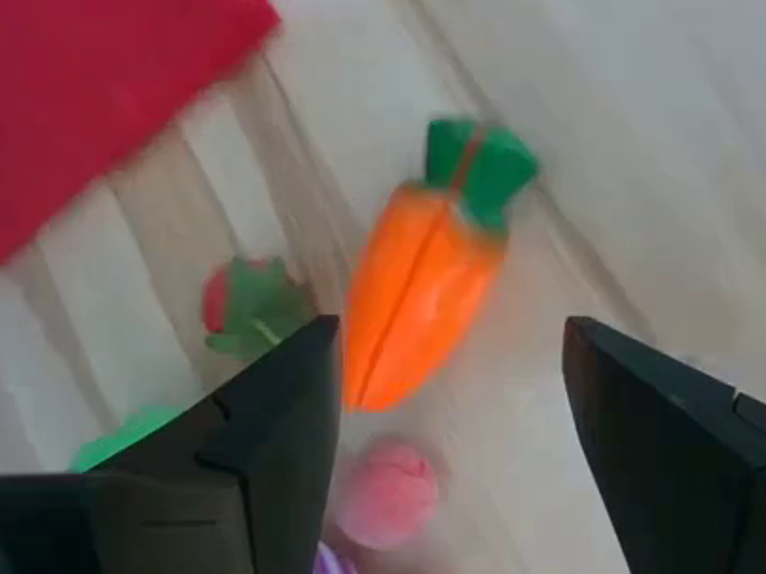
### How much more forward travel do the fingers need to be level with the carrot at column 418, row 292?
4.8cm

